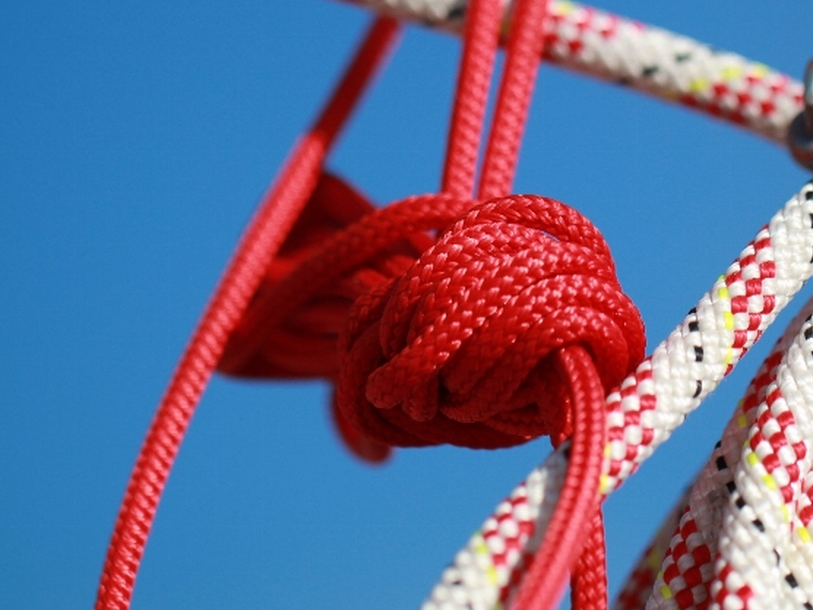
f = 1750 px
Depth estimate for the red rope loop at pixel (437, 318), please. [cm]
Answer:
25.9
